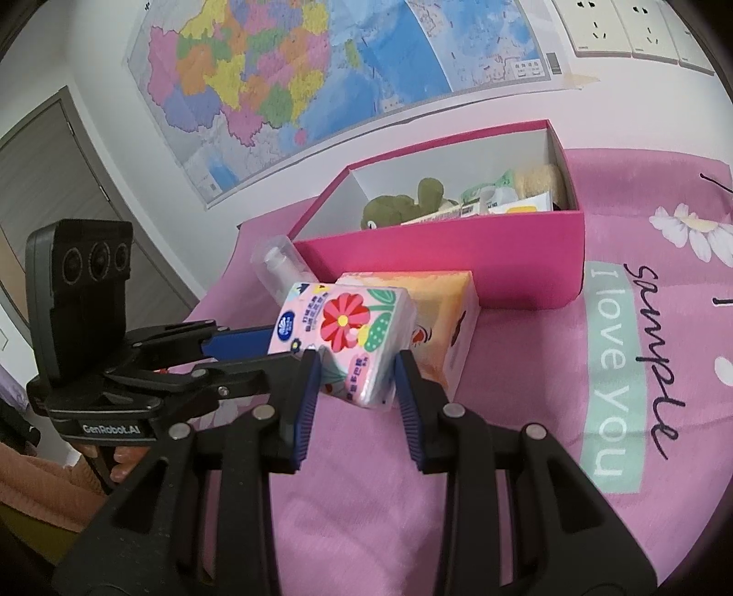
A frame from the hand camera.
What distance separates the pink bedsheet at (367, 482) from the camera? 16.0 cm.
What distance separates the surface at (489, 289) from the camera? 20.4 cm.
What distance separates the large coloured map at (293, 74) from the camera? 34.9 cm.
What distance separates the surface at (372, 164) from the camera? 36.2 cm.
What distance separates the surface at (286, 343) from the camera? 14.4 cm.
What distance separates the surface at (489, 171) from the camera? 28.9 cm.
